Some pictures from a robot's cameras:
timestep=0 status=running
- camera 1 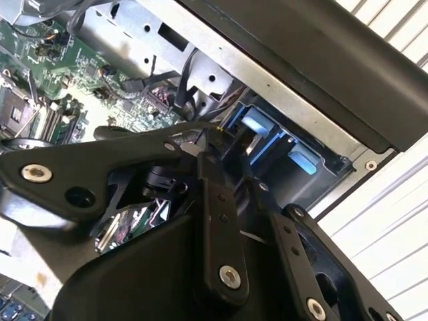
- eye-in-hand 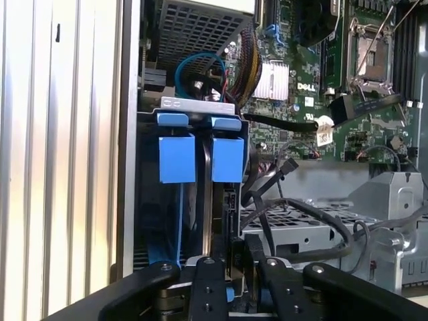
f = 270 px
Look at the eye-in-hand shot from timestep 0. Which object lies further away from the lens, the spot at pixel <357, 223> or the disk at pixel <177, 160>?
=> the spot at pixel <357, 223>
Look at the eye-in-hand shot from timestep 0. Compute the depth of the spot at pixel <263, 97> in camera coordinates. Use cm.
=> 30.6 cm.
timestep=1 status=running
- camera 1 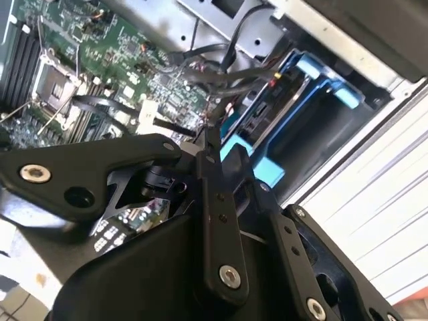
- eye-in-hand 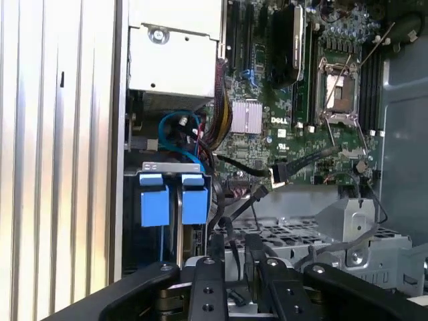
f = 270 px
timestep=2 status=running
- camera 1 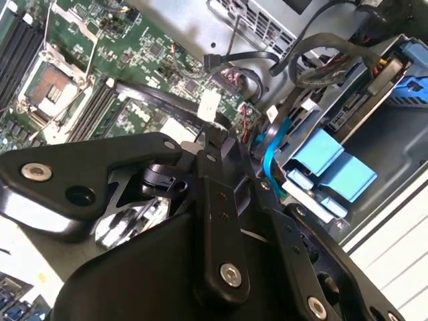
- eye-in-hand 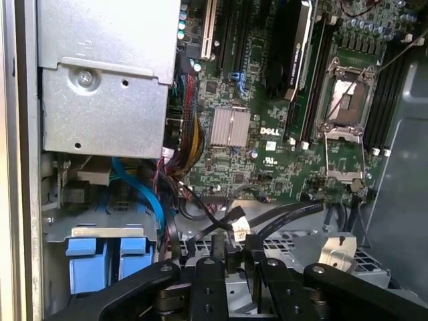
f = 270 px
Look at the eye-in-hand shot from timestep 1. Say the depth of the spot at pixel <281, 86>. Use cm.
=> About 32.7 cm from the camera.
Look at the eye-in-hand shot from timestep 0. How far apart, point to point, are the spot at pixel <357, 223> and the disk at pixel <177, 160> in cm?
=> Around 17.2 cm, point to point.
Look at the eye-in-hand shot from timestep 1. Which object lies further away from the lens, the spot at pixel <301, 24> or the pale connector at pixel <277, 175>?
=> Farther: the spot at pixel <301, 24>
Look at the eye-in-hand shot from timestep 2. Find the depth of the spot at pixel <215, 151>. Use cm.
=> It's roughly 31.6 cm from the lens.
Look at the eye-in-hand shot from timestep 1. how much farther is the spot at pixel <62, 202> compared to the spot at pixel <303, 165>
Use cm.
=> Roughly 9.9 cm.
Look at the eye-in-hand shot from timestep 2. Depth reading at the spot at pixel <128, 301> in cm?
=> Depth: 9.2 cm.
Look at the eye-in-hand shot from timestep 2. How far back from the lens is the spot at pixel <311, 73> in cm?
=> Estimated at 29.1 cm.
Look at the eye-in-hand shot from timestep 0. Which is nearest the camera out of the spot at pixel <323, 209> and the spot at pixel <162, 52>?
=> The spot at pixel <162, 52>, it seems.
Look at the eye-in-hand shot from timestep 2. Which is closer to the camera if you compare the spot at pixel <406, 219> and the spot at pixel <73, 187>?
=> The spot at pixel <73, 187>.
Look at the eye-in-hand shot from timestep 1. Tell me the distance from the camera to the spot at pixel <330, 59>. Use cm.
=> Roughly 39.6 cm.
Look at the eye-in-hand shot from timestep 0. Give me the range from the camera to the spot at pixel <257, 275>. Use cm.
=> 11.9 cm, roughly.
